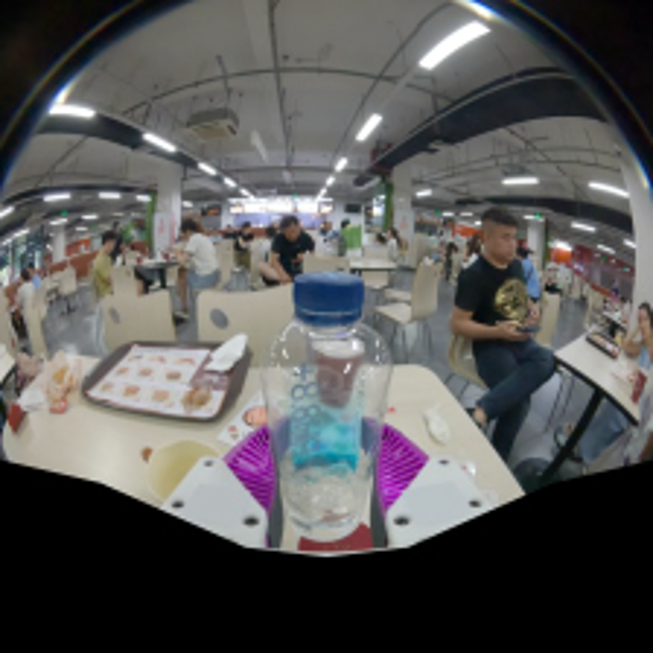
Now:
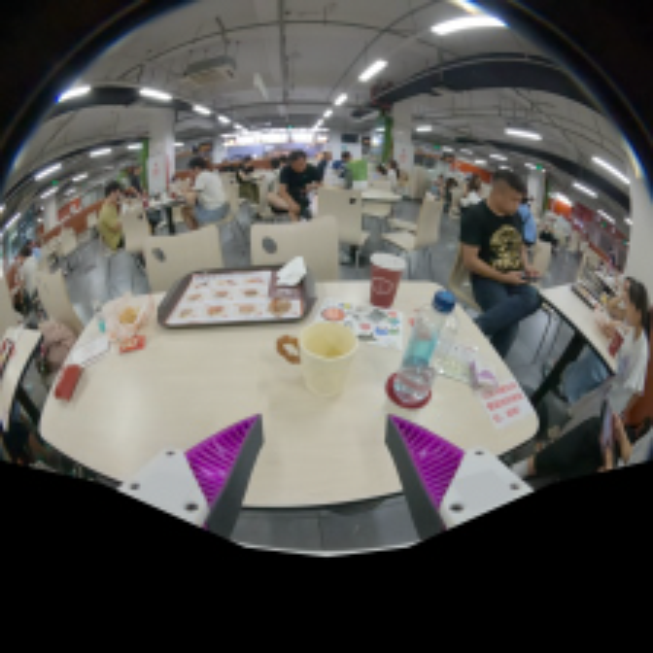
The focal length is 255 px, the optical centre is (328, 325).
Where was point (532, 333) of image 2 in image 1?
[543, 400]
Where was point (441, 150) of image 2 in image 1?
[442, 215]
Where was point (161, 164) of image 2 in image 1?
[167, 222]
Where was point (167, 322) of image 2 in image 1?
[88, 392]
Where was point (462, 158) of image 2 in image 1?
[462, 222]
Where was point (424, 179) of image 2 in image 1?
[424, 246]
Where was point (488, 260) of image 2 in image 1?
[492, 323]
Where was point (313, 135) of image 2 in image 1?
[317, 205]
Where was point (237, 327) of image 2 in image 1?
[143, 417]
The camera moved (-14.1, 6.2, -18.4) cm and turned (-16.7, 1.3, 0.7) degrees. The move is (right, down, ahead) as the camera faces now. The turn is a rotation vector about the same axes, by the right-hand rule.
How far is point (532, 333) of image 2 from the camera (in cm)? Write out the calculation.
Same point in image 1: (543, 400)
Lens distortion: too large to triangulate
Depth ≈ 186.3 cm
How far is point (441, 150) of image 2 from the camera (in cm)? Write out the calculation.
Same point in image 1: (442, 215)
Lens distortion: too large to triangulate
Depth ≈ 572.3 cm
